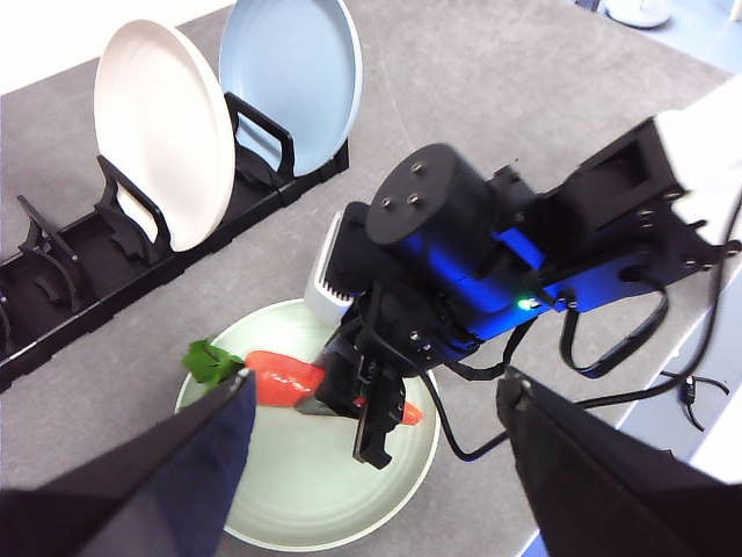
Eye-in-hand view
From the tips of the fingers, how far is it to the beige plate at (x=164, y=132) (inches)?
The beige plate sits 17.1 inches from the gripper's fingertips.
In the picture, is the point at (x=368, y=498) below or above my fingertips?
In the picture, the point at (x=368, y=498) is below the fingertips.
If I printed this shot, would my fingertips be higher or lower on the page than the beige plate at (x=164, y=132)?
The fingertips are lower in the shot.
